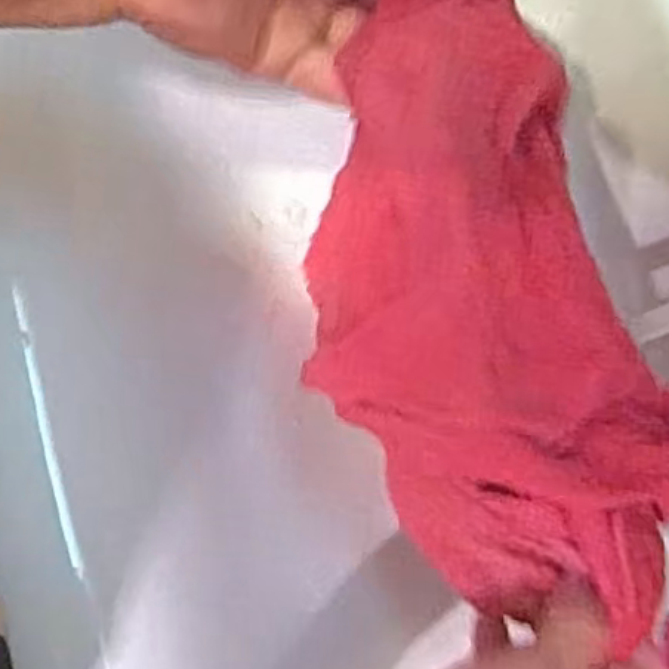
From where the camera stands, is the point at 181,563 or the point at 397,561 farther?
the point at 397,561

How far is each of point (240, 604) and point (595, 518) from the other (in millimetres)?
142

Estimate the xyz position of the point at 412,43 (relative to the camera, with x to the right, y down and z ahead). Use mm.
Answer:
(22, -83, 261)

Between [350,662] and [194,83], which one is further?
[194,83]

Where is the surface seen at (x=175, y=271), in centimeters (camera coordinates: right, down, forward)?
(-6.7, -2.7, 38.7)

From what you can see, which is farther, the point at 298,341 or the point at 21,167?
the point at 298,341

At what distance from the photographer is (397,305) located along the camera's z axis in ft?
0.873

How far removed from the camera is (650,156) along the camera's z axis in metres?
0.409

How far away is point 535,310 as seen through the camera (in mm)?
278

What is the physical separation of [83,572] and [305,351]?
0.464 ft

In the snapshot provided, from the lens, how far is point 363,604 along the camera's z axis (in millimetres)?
389

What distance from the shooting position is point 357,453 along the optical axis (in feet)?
1.360

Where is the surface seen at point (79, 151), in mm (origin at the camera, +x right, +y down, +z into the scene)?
(-106, -76, 377)

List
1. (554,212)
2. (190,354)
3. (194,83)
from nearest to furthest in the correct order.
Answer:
(554,212)
(190,354)
(194,83)

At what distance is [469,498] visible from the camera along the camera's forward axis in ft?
1.000

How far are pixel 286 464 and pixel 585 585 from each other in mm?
141

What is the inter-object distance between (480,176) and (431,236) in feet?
0.085

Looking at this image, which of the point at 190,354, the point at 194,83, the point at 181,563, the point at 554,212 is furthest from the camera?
the point at 194,83

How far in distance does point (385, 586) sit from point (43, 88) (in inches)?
10.06

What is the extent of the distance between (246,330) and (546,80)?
169 mm

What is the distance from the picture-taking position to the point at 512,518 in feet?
0.998

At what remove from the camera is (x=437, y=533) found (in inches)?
12.66

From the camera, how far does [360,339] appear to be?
0.277 m
